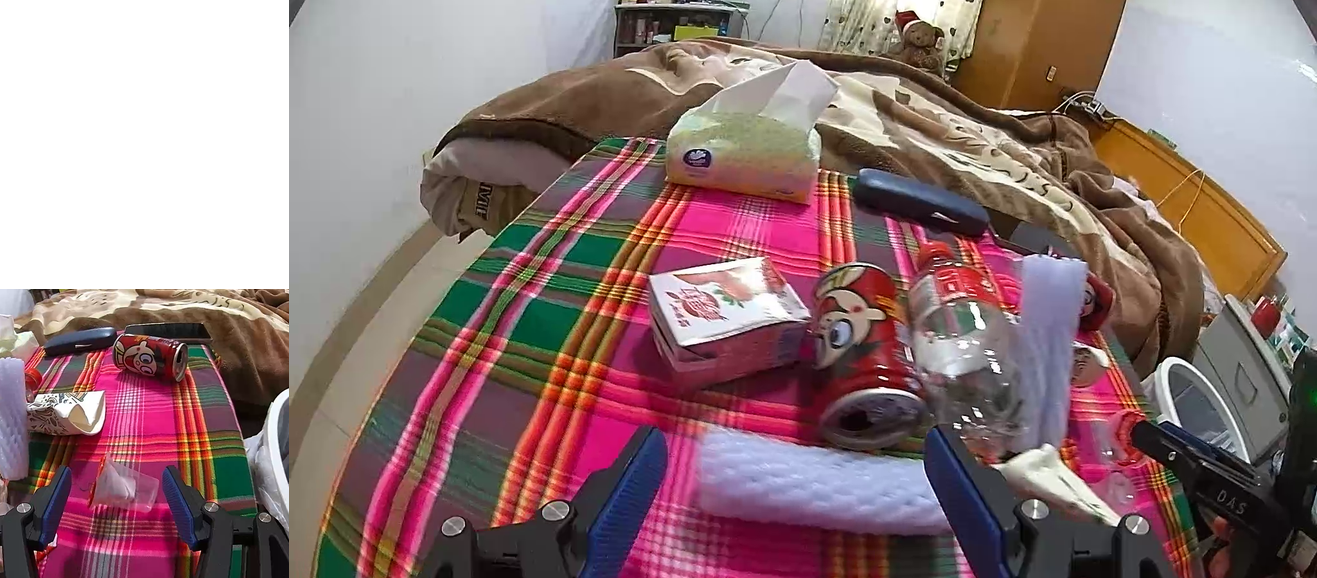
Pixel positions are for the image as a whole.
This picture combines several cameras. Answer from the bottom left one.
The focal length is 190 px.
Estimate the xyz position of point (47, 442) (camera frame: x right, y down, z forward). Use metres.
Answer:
(-0.101, 0.010, 0.186)

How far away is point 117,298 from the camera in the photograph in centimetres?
78.2

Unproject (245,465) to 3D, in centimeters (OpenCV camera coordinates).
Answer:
(8.9, 2.8, 15.3)

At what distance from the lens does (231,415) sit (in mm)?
190

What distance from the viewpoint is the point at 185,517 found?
8.1 cm

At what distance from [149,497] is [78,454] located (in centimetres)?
7.9

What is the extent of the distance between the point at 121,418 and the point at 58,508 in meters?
0.128

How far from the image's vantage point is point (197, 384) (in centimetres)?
22.6

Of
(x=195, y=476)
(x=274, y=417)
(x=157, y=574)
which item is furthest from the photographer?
(x=274, y=417)

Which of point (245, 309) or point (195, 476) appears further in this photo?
point (245, 309)

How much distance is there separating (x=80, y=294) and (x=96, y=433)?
140.6 cm

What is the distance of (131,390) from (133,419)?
0.047 meters

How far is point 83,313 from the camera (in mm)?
673

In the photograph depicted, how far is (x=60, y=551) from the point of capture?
4.59 inches

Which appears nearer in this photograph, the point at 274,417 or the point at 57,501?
the point at 57,501

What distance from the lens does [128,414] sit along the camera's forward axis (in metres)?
0.203

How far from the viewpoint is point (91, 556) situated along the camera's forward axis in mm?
116
